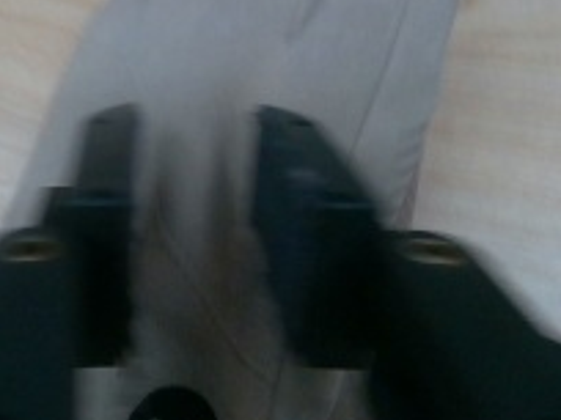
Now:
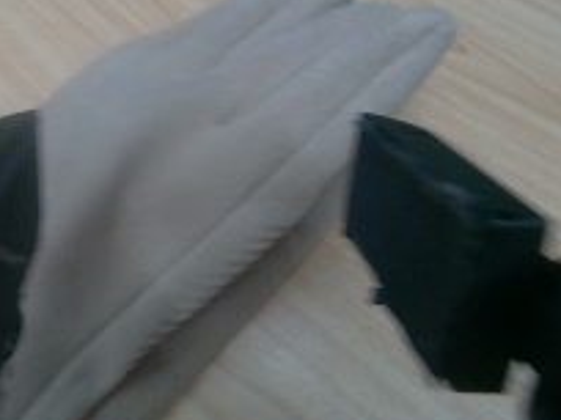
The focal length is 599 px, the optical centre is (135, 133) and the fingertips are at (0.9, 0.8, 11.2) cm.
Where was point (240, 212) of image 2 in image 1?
[372, 124]
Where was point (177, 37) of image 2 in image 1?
out of view
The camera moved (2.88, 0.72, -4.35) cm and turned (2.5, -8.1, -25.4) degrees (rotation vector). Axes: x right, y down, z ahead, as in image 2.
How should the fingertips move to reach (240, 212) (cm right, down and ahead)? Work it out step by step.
Match in image 1: (372, 124)
Lens distortion: small
Without the rotation = (372, 124) rotated by (-2.5, 8.1, 25.4) degrees = (448, 279)
Disparity in x = 448 - 240 = 208 px
Pixels from centre = 448 - 135 = 313 px
Depth = (focal length * move right - pixels from centre * move ahead) / disparity = (599 * 2.88 - 313 * (-4.35)) / 208 = (1725.12 - (-1361.55)) / 208 = 3086.67 / 208 = 14.8 cm
Right of the camera = (x - centre x) * depth / focal length = (240 - 135) * 14.8 / 599 = 2.6 cm
Down from the camera = (y - centre y) * depth / focal length = (212 - 133) * 14.8 / 599 = 2.0 cm
Offset = (right, down, depth) - fingertips = (2.6, 2.0, 14.8) - (0.9, 0.8, 11.2) = (1.7, 1.2, 3.6) cm
Between the fingers? no
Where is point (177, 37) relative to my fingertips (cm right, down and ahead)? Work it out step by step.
Match in image 1: out of view, so can't triangulate
Depth: about 19.9 cm
Right of the camera = (x - centre x) * depth / focal length = (177 - 135) * 19.9 / 599 = 1.4 cm
Down from the camera = (y - centre y) * depth / focal length = (37 - 133) * 19.9 / 599 = -3.2 cm
Offset = (right, down, depth) - fingertips = (1.4, -3.2, 19.9) - (0.9, 0.8, 11.2) = (0.5, -4.0, 8.7) cm
Between the fingers? no
